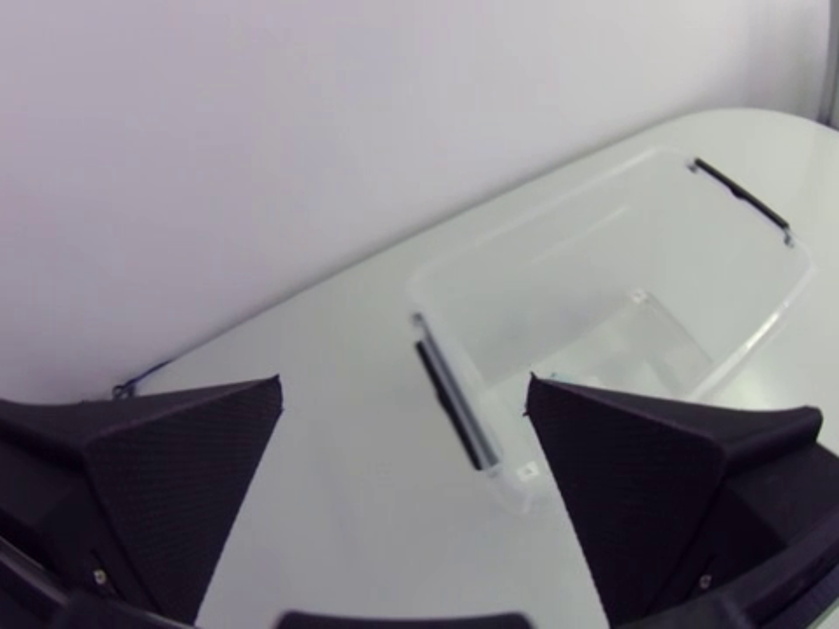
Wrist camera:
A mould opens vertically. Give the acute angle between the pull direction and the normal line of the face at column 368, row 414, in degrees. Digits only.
0
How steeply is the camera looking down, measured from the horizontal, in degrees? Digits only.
50
